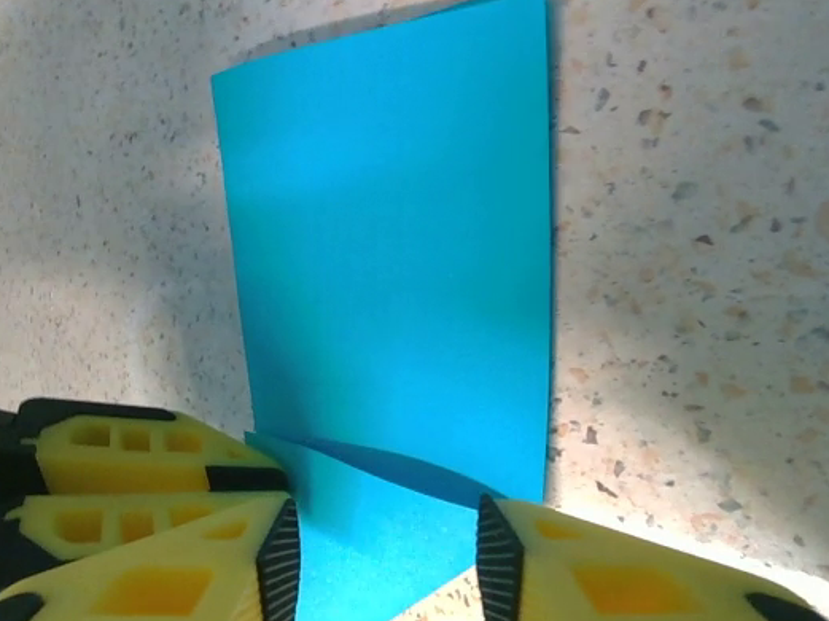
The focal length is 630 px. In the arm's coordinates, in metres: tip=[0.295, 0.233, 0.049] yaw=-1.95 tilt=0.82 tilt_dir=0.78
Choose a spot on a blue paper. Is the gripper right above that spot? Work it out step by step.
Blue paper: at (385, 152)
Going straight down, the gripper lands at: (535, 448)
Gap right in the image ≈ -0.038 m
Gap up in the image ≈ 0.058 m
Image right, in the arm's axes = (cos(yaw), sin(yaw)) = (cos(-1.95), sin(-1.95)) = (-0.370, -0.929)
Image up, in the arm's axes = (-sin(yaw), cos(yaw)) = (0.929, -0.370)
Move = gap right × image right + gap up × image up = -0.038 × (-0.370, -0.929) + 0.058 × (0.929, -0.370) = (0.068, 0.014) m
New position = tip + move = (0.295, 0.233) + (0.068, 0.014) = (0.363, 0.247) m
Length of the move = √(0.068² + 0.014²) = 0.069 m
Lined up (within 0.02 m)? 0.069 ≥ 0.02, so no
